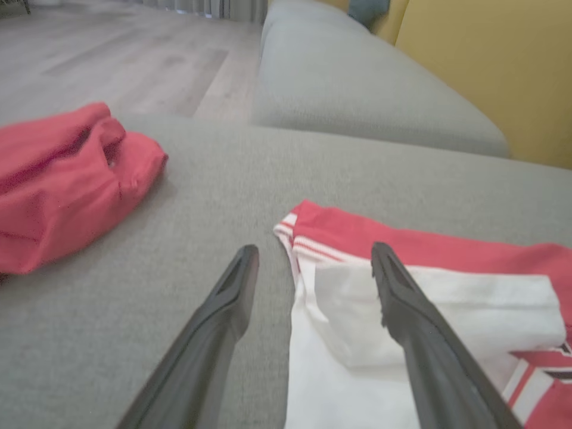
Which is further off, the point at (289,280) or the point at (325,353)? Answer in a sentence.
Of the point at (289,280) and the point at (325,353), the more remote from the camera is the point at (289,280).
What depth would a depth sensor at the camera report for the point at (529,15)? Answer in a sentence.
The z-distance from the camera to the point at (529,15) is 24.8 in.
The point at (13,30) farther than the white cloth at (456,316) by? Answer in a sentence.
The difference in camera distance, the point at (13,30) minus the white cloth at (456,316), is 67.9 in.
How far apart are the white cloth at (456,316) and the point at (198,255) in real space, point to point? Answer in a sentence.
The straight-line distance between the white cloth at (456,316) and the point at (198,255) is 6.2 in.
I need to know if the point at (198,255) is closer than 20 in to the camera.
yes
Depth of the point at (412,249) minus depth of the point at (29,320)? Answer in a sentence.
Relative to the point at (29,320), the point at (412,249) is further back by 1.9 in.
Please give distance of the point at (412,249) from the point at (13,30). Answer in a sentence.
The Euclidean distance from the point at (412,249) to the point at (13,30) measures 105.1 in.
